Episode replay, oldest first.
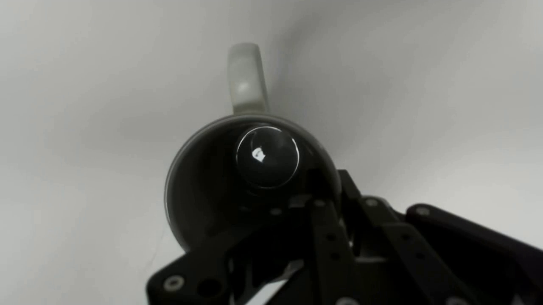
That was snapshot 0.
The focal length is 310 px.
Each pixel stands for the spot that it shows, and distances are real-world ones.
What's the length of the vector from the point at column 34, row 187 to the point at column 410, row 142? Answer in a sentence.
It's about 32.6 cm.
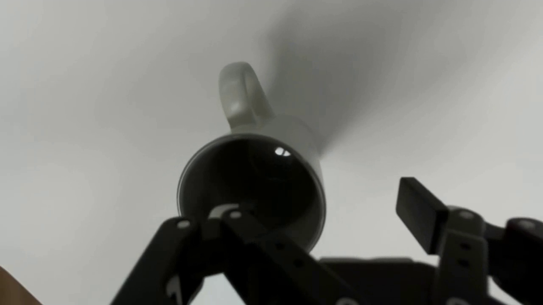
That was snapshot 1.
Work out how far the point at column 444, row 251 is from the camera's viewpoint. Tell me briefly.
Around 9.1 cm.
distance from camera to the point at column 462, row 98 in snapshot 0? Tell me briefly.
About 26.2 cm from the camera.
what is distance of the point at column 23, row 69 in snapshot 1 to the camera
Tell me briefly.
About 30.2 cm from the camera.
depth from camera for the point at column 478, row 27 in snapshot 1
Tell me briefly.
Depth: 23.4 cm.
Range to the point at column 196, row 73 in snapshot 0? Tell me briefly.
Depth: 26.2 cm.
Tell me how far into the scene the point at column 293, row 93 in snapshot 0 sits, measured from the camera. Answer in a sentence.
The camera is 26.3 cm from the point at column 293, row 93 in snapshot 0.
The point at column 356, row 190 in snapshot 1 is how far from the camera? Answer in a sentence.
I'd estimate 28.5 cm.
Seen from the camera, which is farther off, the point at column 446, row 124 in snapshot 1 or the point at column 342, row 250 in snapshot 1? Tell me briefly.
Farther: the point at column 342, row 250 in snapshot 1
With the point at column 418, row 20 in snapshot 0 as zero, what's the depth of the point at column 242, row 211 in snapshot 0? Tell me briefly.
Looks like -4.2 cm.
